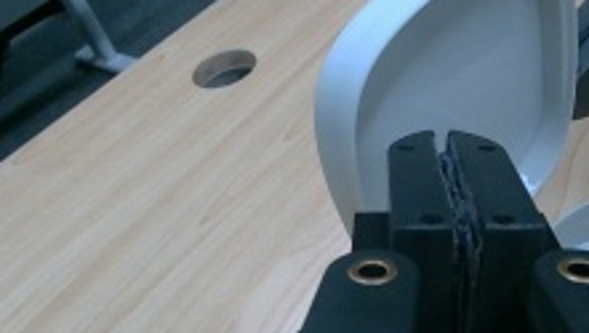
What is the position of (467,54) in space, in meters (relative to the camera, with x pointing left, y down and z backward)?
(-0.043, -0.028, -0.141)

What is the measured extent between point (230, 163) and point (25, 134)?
1593 mm

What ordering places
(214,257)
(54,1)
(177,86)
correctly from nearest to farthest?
(214,257), (177,86), (54,1)

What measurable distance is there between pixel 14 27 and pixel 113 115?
1.82m

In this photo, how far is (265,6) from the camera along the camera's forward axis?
1.682 feet

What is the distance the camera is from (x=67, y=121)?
46.4 centimetres

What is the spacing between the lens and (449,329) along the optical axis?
0.270ft

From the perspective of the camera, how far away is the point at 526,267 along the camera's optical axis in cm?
7.8

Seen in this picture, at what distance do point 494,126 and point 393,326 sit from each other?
111mm

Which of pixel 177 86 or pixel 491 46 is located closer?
pixel 491 46

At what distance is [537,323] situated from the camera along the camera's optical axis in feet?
0.23

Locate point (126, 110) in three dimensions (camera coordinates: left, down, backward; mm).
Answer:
(119, -40, -453)

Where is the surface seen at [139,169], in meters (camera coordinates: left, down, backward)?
(0.097, 0.002, -0.397)

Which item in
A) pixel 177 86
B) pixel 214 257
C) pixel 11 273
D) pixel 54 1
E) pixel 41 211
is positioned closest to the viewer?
pixel 214 257

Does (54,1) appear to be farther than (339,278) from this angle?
Yes

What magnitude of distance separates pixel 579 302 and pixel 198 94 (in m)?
0.40

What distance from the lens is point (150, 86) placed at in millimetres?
468

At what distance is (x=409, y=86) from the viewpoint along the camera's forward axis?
0.431 ft

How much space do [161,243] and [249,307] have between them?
77 mm

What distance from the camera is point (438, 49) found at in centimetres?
13.2

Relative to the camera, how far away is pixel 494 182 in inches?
3.56

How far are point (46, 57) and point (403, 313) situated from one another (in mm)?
2223

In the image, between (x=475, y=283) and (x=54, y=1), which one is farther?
(x=54, y=1)
